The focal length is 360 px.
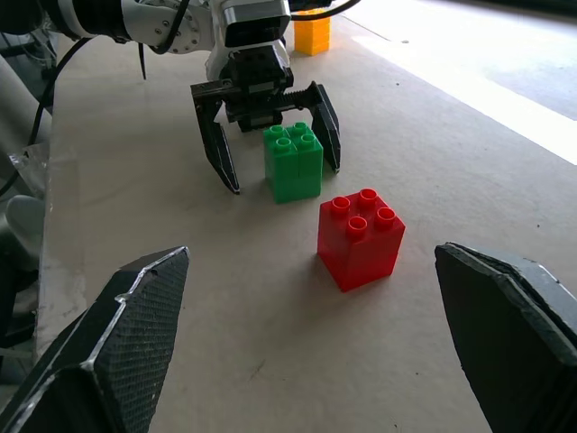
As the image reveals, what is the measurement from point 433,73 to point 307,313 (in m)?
0.301

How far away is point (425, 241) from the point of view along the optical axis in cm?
20.4

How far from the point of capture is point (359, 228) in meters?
0.160

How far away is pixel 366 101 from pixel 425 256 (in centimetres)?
18.0

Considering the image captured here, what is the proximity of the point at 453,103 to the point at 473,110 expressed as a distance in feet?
0.063

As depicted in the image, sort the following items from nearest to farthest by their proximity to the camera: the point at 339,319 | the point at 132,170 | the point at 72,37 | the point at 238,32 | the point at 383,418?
1. the point at 383,418
2. the point at 339,319
3. the point at 238,32
4. the point at 132,170
5. the point at 72,37

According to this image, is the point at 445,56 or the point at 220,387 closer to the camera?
the point at 220,387

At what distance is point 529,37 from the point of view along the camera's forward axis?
42.4 cm

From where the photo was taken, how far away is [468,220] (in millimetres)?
213

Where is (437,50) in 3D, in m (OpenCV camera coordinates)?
(0.175, -0.186, 0.397)

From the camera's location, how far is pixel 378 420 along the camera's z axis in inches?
5.49

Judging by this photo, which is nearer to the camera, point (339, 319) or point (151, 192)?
point (339, 319)

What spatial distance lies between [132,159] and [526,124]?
0.315 m

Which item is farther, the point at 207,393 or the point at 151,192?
the point at 151,192

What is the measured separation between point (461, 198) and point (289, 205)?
0.361ft

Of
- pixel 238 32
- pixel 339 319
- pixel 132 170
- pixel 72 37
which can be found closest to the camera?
pixel 339 319

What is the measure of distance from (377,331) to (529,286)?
0.354 feet

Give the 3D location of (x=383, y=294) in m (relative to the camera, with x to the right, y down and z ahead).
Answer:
(0.052, 0.040, 0.182)

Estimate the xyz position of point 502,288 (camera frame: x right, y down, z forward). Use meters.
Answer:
(0.043, 0.014, 0.069)

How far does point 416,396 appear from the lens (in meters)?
0.145

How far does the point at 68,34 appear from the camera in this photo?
12.93 inches

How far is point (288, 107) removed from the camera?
274 mm

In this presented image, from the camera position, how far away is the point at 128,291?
0.070 meters
